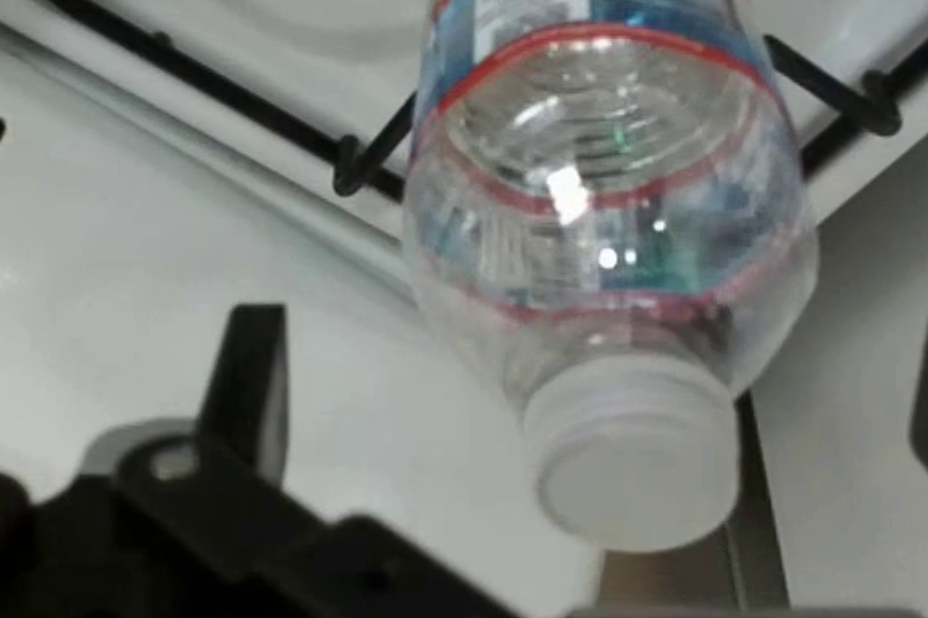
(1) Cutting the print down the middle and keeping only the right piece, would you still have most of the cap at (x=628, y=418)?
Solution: yes
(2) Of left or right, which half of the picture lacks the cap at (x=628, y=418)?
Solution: left
